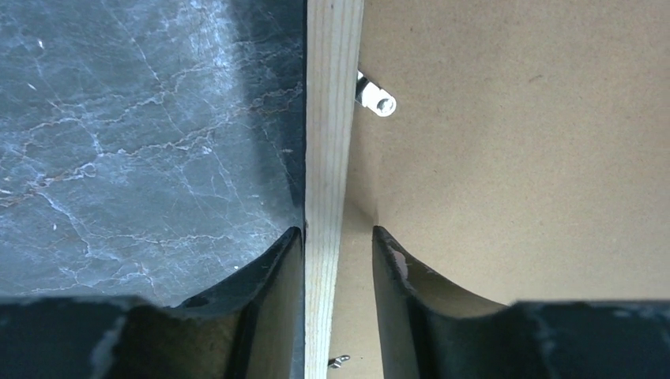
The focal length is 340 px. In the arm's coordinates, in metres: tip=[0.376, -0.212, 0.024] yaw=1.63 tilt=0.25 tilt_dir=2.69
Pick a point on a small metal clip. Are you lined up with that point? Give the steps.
Small metal clip: pixel (375, 99)
Where the gripper would land: (335, 233)
Offset right in the picture ≈ 0.014 m
Offset up in the picture ≈ 0.058 m
Picture right, in the arm's axes = (cos(yaw), sin(yaw)) = (cos(1.63), sin(1.63)) = (-0.059, 0.998)
Picture up, in the arm's axes = (-sin(yaw), cos(yaw)) = (-0.998, -0.059)
Move = offset right · picture right + offset up · picture up = 0.014 · (-0.059, 0.998) + 0.058 · (-0.998, -0.059) = (-0.059, 0.011) m
New position = tip + move = (0.376, -0.212) + (-0.059, 0.011) = (0.317, -0.201) m
Length of the move = √((-0.059)² + 0.011²) = 0.060 m
Lined up (within 0.02 m)? 0.060 ≥ 0.02, so no
